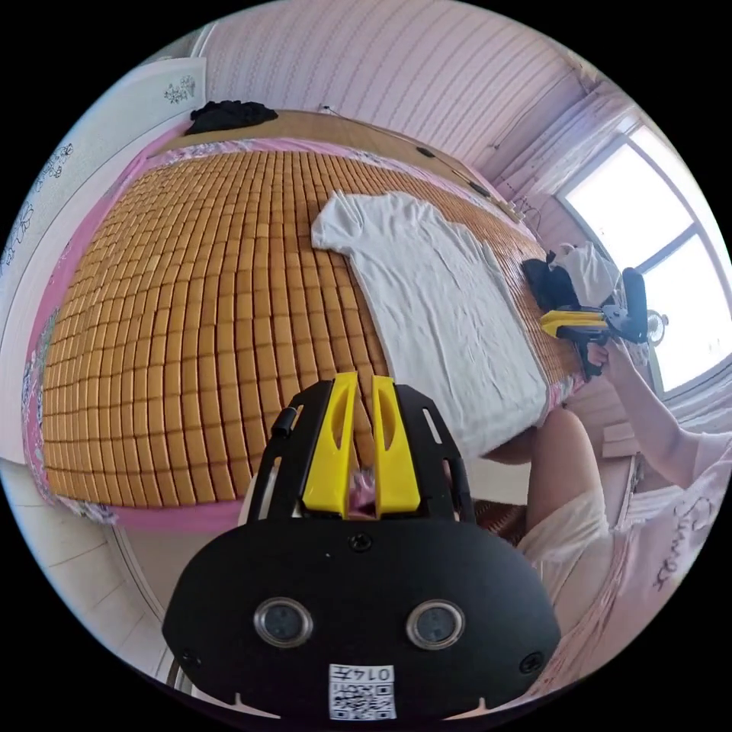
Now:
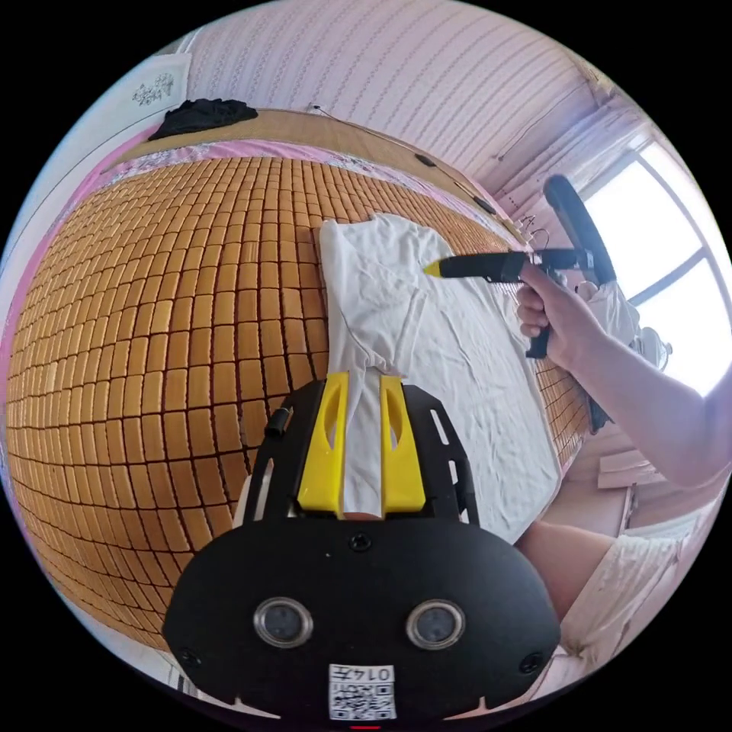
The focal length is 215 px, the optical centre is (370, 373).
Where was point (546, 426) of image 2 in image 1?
[528, 340]
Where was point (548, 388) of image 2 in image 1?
[531, 319]
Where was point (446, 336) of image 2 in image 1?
[437, 261]
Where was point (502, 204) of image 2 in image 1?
[499, 189]
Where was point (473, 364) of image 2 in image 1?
[459, 280]
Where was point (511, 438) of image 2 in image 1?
[494, 332]
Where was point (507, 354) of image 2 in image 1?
[488, 283]
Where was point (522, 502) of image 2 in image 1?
[512, 384]
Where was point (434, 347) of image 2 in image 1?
[429, 264]
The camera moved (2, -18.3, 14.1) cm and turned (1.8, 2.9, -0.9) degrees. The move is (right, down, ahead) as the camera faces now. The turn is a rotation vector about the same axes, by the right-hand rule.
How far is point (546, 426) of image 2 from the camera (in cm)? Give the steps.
Match in image 1: (528, 340)
Lens distortion: too large to triangulate
Depth by eye ≈ 37.1 cm
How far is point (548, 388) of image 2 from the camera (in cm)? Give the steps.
Match in image 1: (531, 319)
Lens distortion: too large to triangulate
Depth by eye ≈ 44.1 cm
